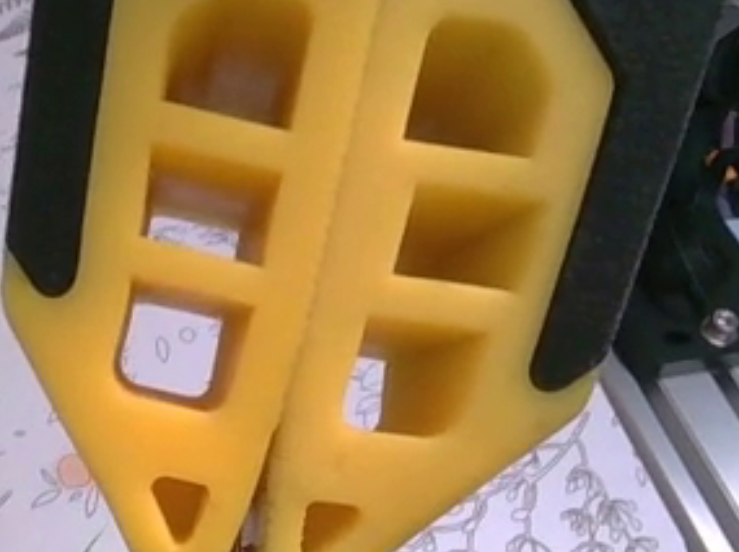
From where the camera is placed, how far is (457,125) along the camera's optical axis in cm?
9.6

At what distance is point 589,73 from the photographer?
0.084 meters

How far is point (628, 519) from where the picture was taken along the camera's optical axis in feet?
1.131

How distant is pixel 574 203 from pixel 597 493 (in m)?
0.281

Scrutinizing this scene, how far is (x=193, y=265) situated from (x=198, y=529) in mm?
24

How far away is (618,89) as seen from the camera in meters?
0.085

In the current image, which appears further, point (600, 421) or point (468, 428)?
point (600, 421)

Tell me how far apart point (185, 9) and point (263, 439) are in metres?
0.036

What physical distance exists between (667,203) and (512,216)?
0.368 meters

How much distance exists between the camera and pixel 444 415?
0.092m

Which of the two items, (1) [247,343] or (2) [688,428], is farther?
(2) [688,428]

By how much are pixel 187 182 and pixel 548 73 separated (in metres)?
0.031

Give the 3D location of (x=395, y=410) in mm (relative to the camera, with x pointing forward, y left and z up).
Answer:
(101, -2, -13)

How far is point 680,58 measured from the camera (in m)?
0.085

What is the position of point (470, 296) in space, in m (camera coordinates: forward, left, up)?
(0.087, -0.008, -0.002)

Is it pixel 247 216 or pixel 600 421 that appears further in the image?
pixel 600 421

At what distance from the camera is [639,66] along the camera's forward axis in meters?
0.084

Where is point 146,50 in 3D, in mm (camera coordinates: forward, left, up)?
(78, 18, 18)

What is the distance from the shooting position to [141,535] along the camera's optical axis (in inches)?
3.39

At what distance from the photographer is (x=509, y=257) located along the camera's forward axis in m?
0.089
